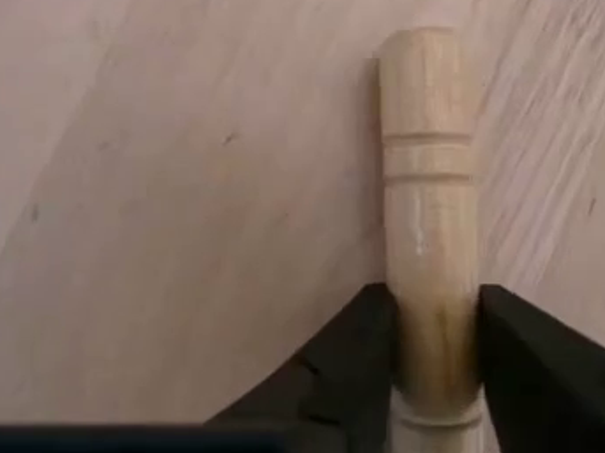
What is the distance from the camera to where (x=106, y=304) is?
0.303 feet

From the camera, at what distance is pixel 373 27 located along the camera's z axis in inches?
3.79

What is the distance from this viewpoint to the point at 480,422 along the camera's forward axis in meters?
0.100

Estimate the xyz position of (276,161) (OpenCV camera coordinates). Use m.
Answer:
(-0.004, -0.011, 0.095)

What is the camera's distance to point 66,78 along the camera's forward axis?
0.089 metres

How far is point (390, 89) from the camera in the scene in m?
0.093

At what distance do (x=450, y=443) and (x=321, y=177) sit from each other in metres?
0.050

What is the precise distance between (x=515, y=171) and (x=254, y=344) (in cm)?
5.6

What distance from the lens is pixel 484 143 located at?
0.331 ft

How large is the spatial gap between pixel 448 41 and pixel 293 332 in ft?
0.181

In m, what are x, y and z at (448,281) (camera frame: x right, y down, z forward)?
(0.024, 0.009, 0.093)

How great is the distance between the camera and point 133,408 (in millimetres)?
94

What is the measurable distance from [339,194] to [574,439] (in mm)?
52

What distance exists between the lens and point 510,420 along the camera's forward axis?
3.26 inches

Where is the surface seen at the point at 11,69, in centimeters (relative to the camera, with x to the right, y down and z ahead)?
(-4.2, -2.3, 8.8)

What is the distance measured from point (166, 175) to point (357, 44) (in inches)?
1.50

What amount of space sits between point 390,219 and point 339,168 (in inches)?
0.48

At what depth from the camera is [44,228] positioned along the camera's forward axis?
90 millimetres
